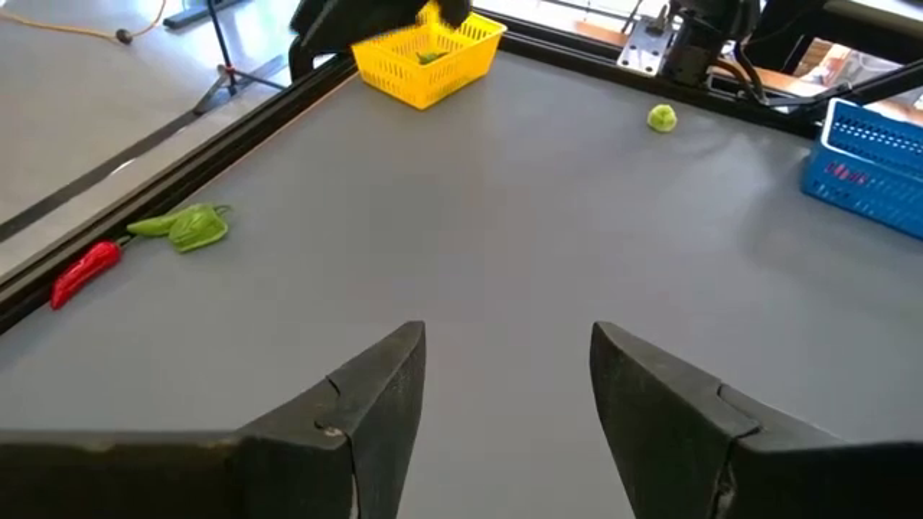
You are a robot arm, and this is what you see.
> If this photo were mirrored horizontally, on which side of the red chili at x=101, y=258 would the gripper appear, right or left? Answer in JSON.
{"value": "left"}
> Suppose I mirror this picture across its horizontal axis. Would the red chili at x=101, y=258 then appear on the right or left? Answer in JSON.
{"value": "left"}
